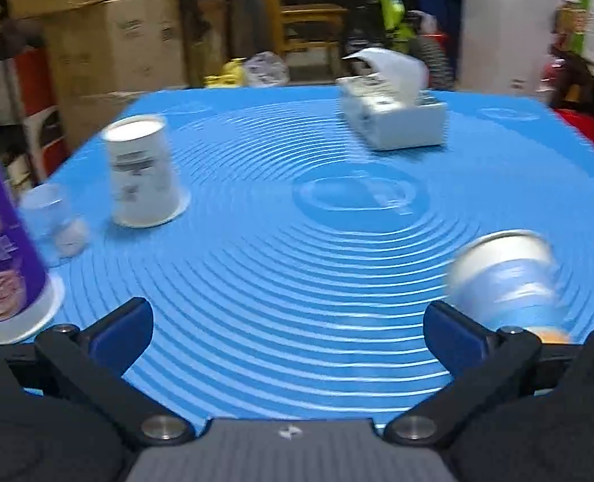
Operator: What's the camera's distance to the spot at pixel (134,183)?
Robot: I'd say 315 millimeters.
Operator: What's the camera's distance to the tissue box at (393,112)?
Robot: I'd say 419 millimeters.
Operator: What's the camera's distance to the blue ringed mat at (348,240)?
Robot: I'd say 319 millimeters.
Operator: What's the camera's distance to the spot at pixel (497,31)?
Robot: I'd say 1340 millimeters.
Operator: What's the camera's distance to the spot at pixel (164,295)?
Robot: I'd say 272 millimeters.
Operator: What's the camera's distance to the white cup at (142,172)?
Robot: I'd say 313 millimeters.
